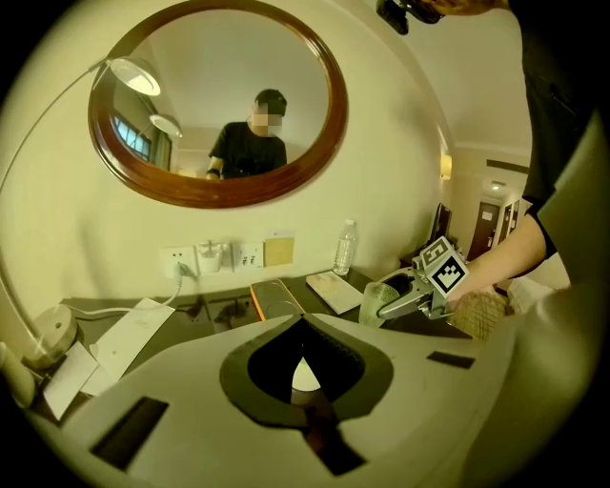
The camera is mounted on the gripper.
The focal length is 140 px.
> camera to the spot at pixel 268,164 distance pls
It's 35.2 cm away.
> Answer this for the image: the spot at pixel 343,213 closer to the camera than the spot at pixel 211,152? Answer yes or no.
no
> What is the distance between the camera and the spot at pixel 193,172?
The depth is 27.1 cm.
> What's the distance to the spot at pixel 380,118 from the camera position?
Roughly 53.5 cm.
